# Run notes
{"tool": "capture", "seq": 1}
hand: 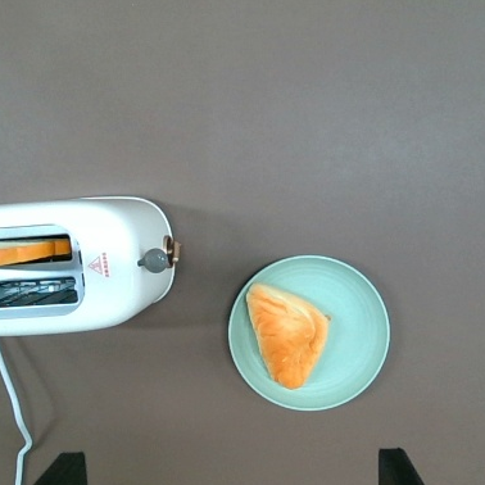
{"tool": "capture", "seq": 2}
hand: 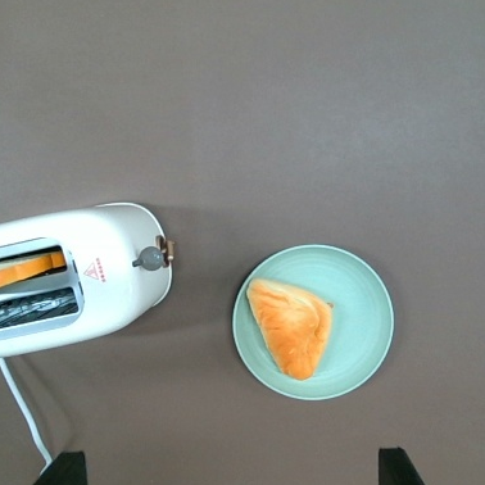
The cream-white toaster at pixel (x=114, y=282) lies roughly 35.1 centimeters from the fingertips.
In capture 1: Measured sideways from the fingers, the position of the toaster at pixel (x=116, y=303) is 14.0 centimeters left.
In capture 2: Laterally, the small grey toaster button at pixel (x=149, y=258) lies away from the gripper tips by 11.0 centimeters left.
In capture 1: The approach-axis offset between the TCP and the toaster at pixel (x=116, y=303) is 32.6 centimeters.
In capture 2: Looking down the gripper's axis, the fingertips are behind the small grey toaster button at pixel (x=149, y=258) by 34.1 centimeters.
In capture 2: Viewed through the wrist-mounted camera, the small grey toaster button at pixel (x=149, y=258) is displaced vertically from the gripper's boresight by 2.7 centimeters up.
